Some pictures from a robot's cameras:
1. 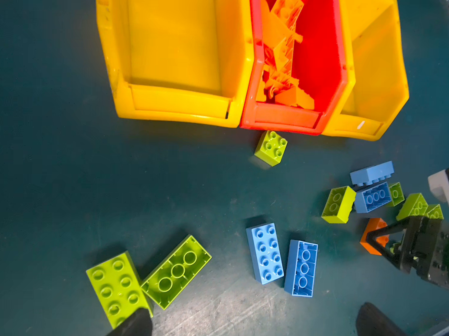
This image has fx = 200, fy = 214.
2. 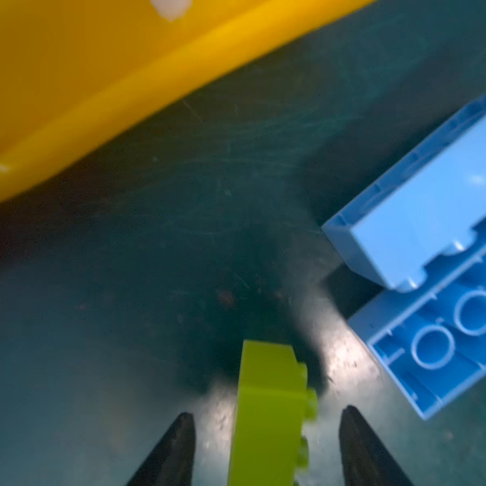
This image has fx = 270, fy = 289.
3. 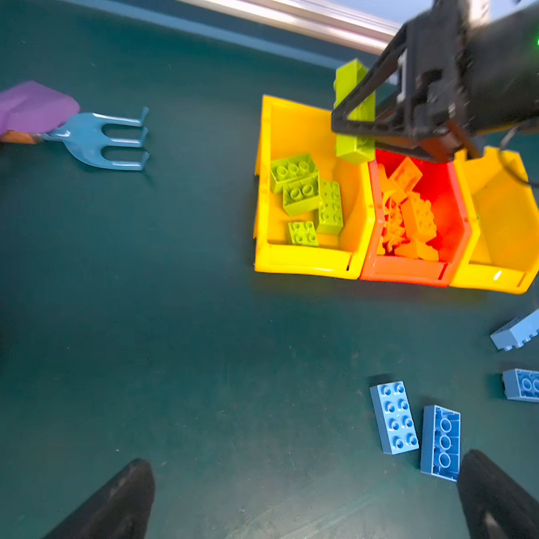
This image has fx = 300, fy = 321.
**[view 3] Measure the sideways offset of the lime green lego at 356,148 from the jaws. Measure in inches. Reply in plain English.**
Close to 1.8 inches right.

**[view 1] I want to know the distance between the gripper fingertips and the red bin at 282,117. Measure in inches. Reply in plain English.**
I'd put it at 8.0 inches.

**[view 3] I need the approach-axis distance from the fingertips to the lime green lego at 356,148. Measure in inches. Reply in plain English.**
Approx. 7.6 inches.

